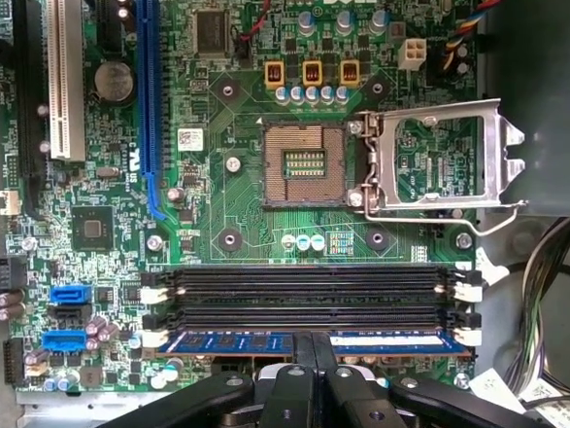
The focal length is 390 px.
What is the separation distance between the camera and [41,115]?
7.43 inches

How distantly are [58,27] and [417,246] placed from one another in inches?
8.10

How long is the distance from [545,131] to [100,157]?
0.674ft

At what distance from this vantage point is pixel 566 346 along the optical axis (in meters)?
0.204

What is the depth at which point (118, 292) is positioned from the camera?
200 millimetres

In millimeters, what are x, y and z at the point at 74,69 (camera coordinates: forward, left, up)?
(189, 104, 71)

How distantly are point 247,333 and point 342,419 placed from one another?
0.101 meters

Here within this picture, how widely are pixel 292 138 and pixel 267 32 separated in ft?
0.180

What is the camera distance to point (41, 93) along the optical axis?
19.3 centimetres

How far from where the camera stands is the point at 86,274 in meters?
0.200

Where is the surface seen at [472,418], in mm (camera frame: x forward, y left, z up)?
(87, -44, -48)

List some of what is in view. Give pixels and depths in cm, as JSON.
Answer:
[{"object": "ram", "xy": [226, 343], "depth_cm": 17.3}, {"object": "open processor socket", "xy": [305, 164], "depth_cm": 19.5}]

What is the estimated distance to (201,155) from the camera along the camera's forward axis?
0.197 metres

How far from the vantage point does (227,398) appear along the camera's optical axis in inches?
3.86

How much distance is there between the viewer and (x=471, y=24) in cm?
14.1
